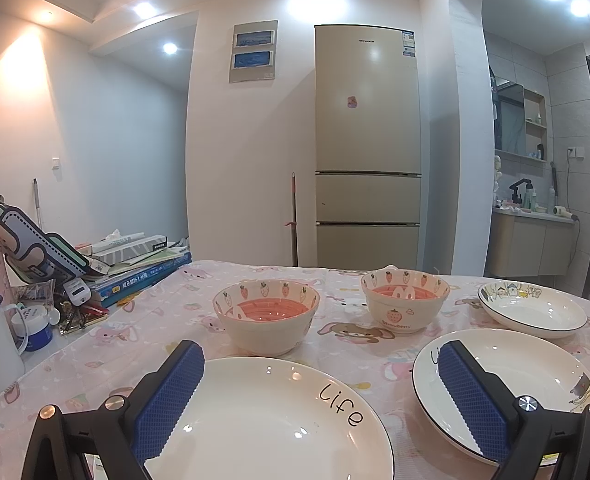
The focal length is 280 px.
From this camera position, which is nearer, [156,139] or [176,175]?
[156,139]

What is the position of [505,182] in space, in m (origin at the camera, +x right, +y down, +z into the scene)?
(1.551, -0.469, 1.658)

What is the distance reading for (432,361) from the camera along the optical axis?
23.8 centimetres

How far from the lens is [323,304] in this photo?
0.43m

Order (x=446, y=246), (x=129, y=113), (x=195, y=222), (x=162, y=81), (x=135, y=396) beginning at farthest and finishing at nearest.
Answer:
(x=162, y=81) → (x=129, y=113) → (x=195, y=222) → (x=446, y=246) → (x=135, y=396)

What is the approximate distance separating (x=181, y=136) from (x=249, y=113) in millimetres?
2567

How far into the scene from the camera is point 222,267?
24.52 inches

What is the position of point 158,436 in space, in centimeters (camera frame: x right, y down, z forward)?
(-4.3, 5.8, 6.3)

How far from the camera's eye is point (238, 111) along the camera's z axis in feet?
5.79

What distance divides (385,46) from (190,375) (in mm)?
1558

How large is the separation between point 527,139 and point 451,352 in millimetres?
2413

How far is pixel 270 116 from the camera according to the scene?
5.747 feet

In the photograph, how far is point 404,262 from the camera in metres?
1.36

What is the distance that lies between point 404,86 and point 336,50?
387mm

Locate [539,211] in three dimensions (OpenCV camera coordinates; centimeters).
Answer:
(186.2, -26.4, 157.0)

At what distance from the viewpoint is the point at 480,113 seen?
121.6cm

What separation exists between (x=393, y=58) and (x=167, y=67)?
2836mm

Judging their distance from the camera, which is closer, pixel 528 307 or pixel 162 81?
pixel 528 307

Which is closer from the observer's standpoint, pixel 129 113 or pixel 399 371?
pixel 399 371

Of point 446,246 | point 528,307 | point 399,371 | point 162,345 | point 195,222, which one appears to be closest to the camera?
point 399,371

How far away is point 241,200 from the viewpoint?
1873 mm

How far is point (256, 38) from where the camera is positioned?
1638 millimetres

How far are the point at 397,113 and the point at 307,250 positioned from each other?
0.92 meters
